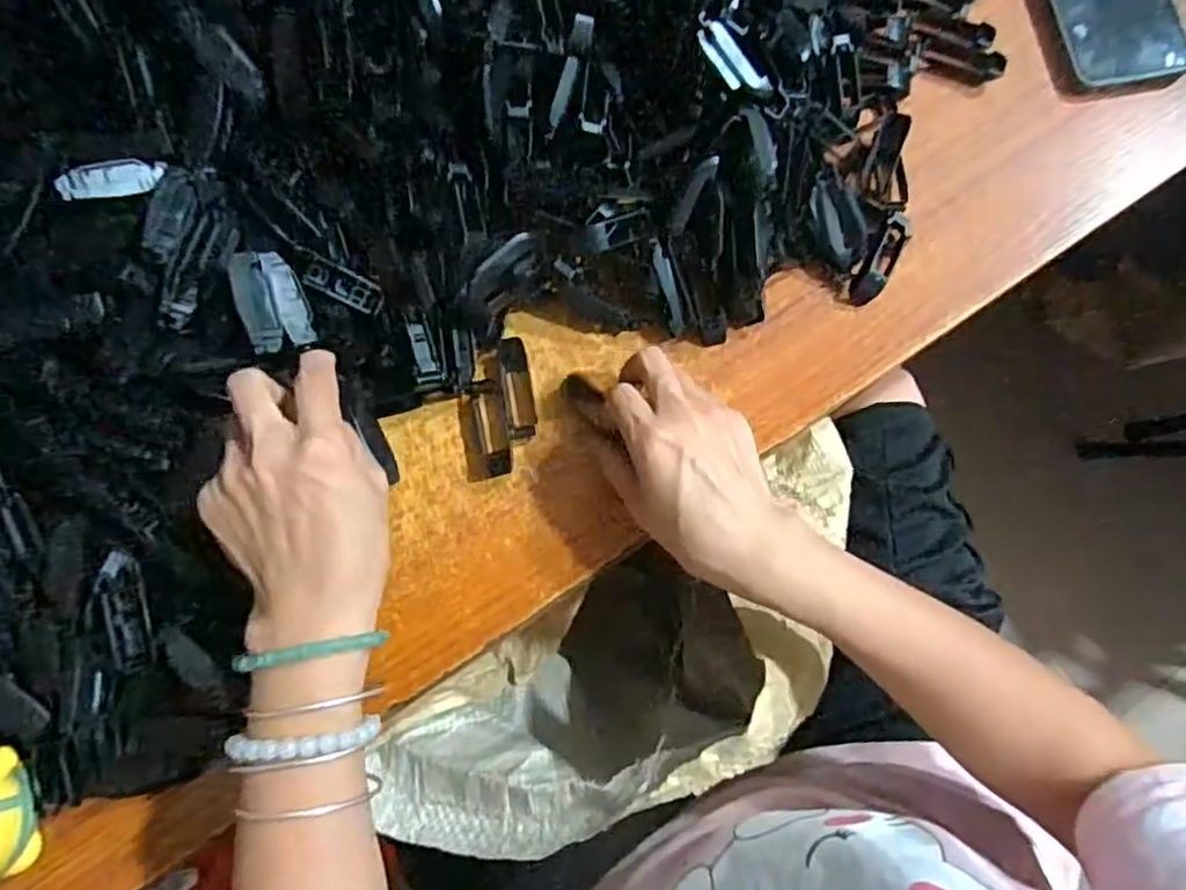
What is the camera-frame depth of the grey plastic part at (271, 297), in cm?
36.5
